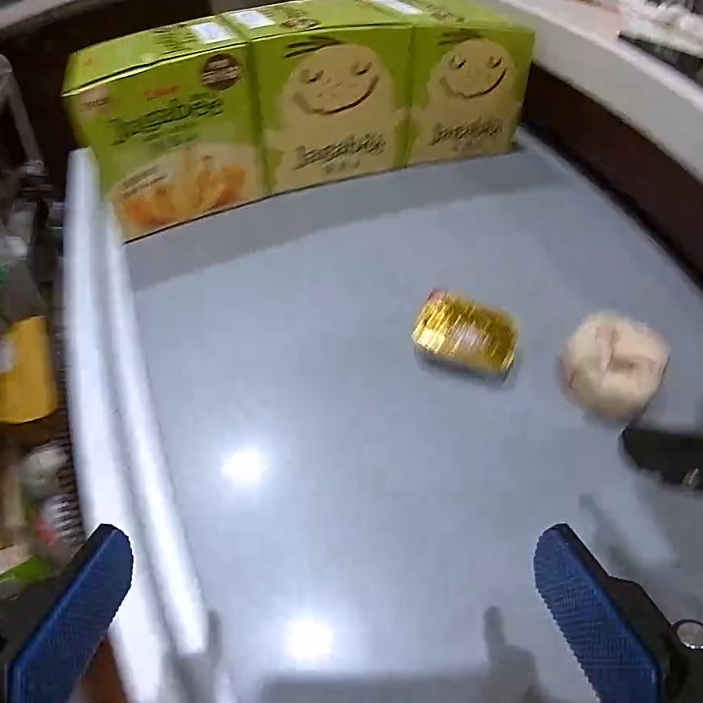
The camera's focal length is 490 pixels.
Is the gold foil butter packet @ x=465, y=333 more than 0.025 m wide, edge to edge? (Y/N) Y.
